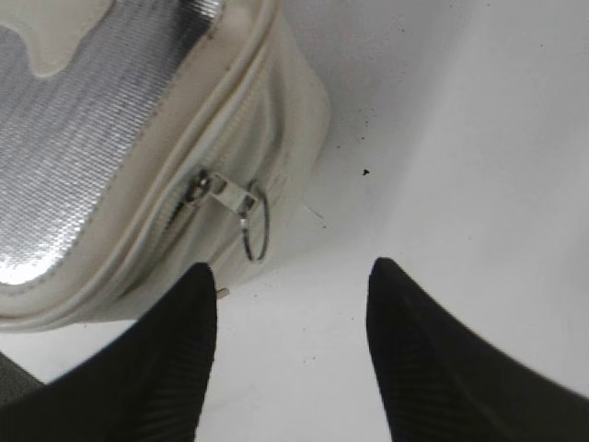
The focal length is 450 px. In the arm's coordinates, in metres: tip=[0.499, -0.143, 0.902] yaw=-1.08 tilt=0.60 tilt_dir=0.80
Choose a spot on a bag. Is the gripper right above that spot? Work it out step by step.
Bag: at (164, 122)
Spot straight below the gripper: (334, 282)
Error right in the image ≈ -0.035 m
Error up in the image ≈ 0.049 m
Image right, in the arm's axes = (cos(yaw), sin(yaw)) = (cos(-1.08), sin(-1.08)) = (0.471, -0.882)
Image up, in the arm's axes = (-sin(yaw), cos(yaw)) = (0.882, 0.471)
Move = error right * image right + error up * image up = -0.035 * (0.471, -0.882) + 0.049 * (0.882, 0.471) = (0.027, 0.054) m
New position = tip + move = (0.499, -0.143) + (0.027, 0.054) = (0.526, -0.089) m
Distance to move = sqrt(0.027^2 + 0.054^2) = 0.060 m
Lined up (within 0.02 m)? 0.060 >= 0.02, so no
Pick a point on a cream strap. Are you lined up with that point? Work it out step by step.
Cream strap: at (51, 27)
Spot straight below the gripper: (334, 282)
Error right in the image ≈ -0.075 m
Error up in the image ≈ 0.084 m
Image right, in the arm's axes = (cos(yaw), sin(yaw)) = (cos(-1.08), sin(-1.08)) = (0.471, -0.882)
Image up, in the arm's axes = (-sin(yaw), cos(yaw)) = (0.882, 0.471)
Move = error right * image right + error up * image up = -0.075 * (0.471, -0.882) + 0.084 * (0.882, 0.471) = (0.039, 0.106) m
New position = tip + move = (0.499, -0.143) + (0.039, 0.106) = (0.538, -0.037) m
Distance to move = sqrt(0.039^2 + 0.106^2) = 0.113 m
Lined up (within 0.02 m)? 0.113 >= 0.02, so no
